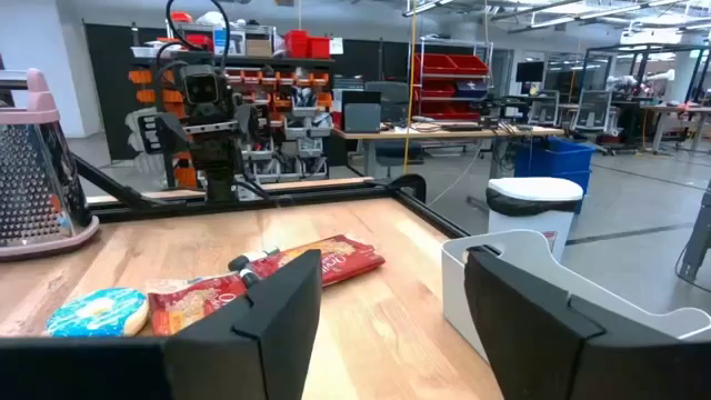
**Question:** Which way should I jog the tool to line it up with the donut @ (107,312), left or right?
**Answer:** Left.

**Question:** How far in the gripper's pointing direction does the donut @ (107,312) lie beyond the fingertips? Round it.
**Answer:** 19 cm.

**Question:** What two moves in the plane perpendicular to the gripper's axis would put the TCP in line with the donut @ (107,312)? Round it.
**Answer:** 26 cm left, 17 cm down.

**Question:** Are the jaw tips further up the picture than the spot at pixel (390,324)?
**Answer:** Yes.

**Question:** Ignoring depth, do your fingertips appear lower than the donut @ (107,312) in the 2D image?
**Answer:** No.

